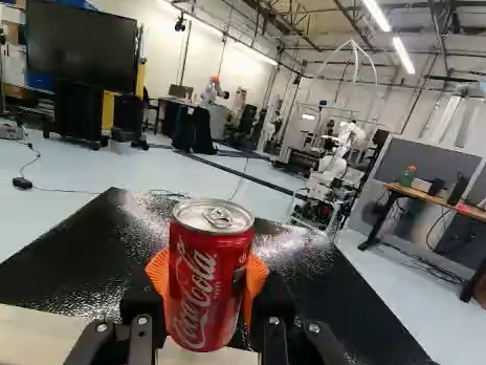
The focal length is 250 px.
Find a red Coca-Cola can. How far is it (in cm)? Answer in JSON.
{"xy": [203, 304], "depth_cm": 18.2}
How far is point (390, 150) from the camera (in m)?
2.842
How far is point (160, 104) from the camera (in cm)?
711.5
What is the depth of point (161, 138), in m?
6.466
